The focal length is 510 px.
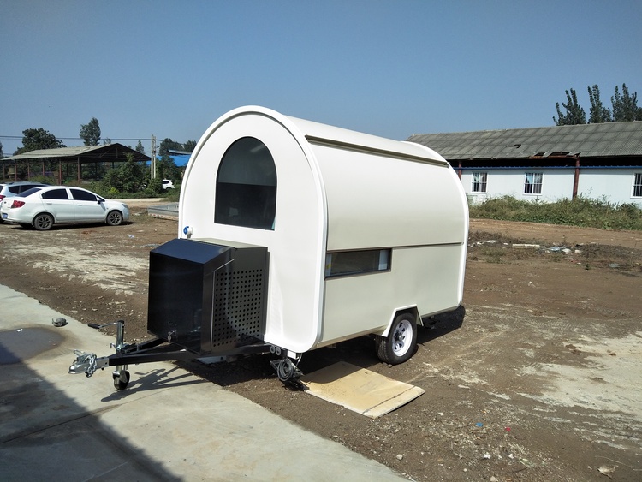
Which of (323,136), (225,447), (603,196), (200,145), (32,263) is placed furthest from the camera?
(603,196)

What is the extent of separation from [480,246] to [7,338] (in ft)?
47.0

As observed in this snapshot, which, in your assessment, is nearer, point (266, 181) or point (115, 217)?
point (266, 181)

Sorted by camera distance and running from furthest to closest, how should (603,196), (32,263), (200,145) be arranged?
(603,196)
(32,263)
(200,145)

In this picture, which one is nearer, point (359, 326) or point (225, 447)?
point (225, 447)

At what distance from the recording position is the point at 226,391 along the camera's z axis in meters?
5.15

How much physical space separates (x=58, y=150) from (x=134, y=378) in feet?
167

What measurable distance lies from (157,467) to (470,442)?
253 cm

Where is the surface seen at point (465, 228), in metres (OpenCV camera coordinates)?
(1.97, -0.18, 6.98)

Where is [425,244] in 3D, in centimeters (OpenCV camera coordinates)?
(127, 4, 620)

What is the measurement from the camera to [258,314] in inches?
197

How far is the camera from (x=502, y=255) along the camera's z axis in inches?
608

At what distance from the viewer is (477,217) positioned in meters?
29.7

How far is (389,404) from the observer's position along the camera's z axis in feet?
16.3

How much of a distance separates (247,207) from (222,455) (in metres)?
2.45

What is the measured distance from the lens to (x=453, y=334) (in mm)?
7621

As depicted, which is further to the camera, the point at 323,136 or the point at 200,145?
the point at 200,145

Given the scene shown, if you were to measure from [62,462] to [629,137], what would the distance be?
32994 mm

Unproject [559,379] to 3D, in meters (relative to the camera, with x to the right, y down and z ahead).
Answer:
(2.77, 1.61, 5.93)

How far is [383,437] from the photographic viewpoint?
4.38m

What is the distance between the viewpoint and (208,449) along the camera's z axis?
4.00 meters

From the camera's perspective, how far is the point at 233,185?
5.53 m

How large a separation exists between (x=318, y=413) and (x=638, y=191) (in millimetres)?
27814
